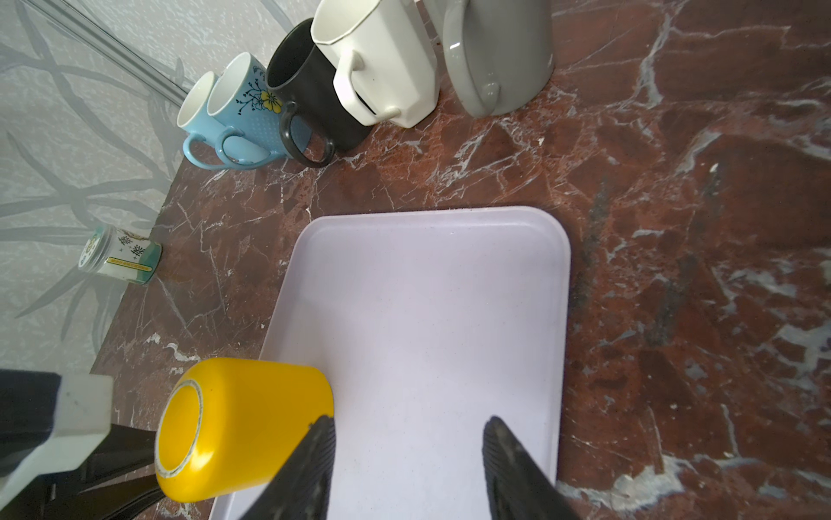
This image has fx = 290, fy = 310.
Question: A person stands in front of the camera, facing it. Which of their hands, left or right, is farther from the yellow mug seen at 240,412?
Answer: left

Question: To set a cup at the far left of the pair in the image, next to which object should it go, the base-up grey mug seen at 497,38 or the white mug seen at 370,37?
Answer: the white mug

Question: Scanning the image right to left, which of the yellow mug seen at 240,412 or the white mug seen at 370,37 would the arm reach last?
Answer: the yellow mug

Question: If the base-up grey mug seen at 497,38 were spun around to face directly toward the handle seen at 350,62, which side of the picture would it be facing, left or right?
Answer: left

Question: Reading the picture downward from its upper edge, which comes last, the handle or the yellow mug seen at 240,412?
Answer: the yellow mug

